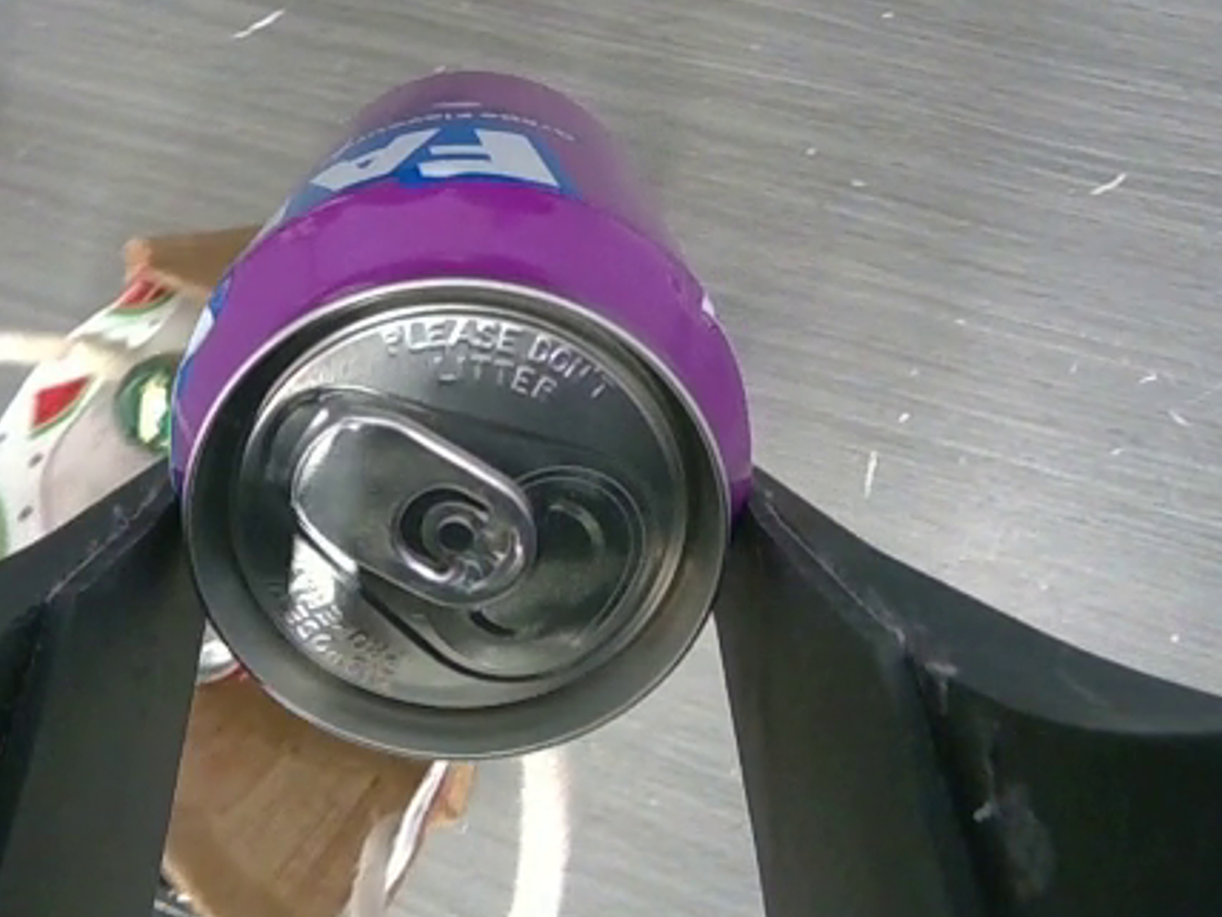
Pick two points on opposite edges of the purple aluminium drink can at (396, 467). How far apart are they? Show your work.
True span: about 6.2 cm
Endpoints: (199, 585), (700, 287)
Span in the image = sqrt((700 - 199)^2 + (585 - 287)^2) = 583 px
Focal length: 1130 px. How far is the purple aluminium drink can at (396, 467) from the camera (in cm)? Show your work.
Depth = focal length * true span / span in the image = 1130 * 6.2 / 583 = 12.0 cm
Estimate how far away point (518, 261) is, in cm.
11.0
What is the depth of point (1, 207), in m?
0.513
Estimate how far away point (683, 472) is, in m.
0.114
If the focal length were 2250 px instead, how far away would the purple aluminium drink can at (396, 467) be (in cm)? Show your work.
Depth = focal length * true span / span in the image = 2250 * 6.2 / 583 = 23.9 cm
